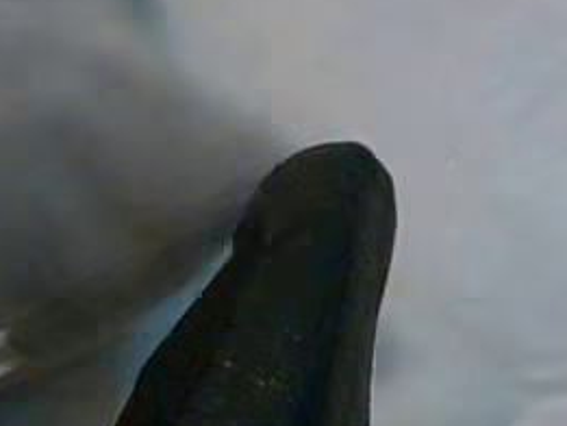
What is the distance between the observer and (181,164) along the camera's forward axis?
9.78 inches

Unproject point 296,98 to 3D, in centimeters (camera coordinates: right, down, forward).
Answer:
(0.6, -5.4, 42.9)

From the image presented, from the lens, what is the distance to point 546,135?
0.380m

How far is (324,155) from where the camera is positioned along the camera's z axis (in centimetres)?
10.0

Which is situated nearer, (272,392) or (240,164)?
(272,392)

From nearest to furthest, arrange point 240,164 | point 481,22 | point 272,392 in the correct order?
point 272,392, point 240,164, point 481,22

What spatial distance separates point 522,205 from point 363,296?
0.290m

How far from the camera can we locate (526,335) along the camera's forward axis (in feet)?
1.055

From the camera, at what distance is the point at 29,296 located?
0.247m

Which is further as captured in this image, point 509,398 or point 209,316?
point 509,398

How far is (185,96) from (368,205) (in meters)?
0.176

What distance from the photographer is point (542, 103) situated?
1.302ft

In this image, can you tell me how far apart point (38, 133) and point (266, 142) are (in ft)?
0.193

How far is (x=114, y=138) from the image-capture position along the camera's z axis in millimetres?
248

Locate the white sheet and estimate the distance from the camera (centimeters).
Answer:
(468, 40), 44.1 centimeters

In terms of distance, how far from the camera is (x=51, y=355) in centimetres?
26.5

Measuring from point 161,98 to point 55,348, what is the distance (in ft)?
0.242

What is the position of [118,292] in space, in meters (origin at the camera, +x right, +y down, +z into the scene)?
(-0.043, 0.021, 0.256)
